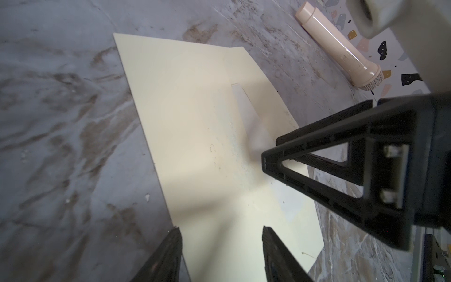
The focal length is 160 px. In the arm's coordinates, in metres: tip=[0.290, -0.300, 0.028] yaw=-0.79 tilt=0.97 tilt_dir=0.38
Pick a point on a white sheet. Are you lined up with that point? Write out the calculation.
White sheet: at (246, 107)
Going straight down, the gripper lands at: (209, 237)
Error right in the image ≈ 0.038 m
Error up in the image ≈ 0.109 m
Image right, in the arm's axes = (cos(yaw), sin(yaw)) = (cos(-0.79), sin(-0.79)) = (0.704, -0.710)
Image up, in the arm's axes = (-sin(yaw), cos(yaw)) = (0.710, 0.704)
Move = error right · image right + error up · image up = 0.038 · (0.704, -0.710) + 0.109 · (0.710, 0.704) = (0.104, 0.050) m
Goal = tip + move = (0.290, -0.300) + (0.104, 0.050) = (0.394, -0.250) m
Length of the move = √(0.104² + 0.050²) = 0.115 m
Lined up (within 0.02 m)? 0.115 ≥ 0.02, so no
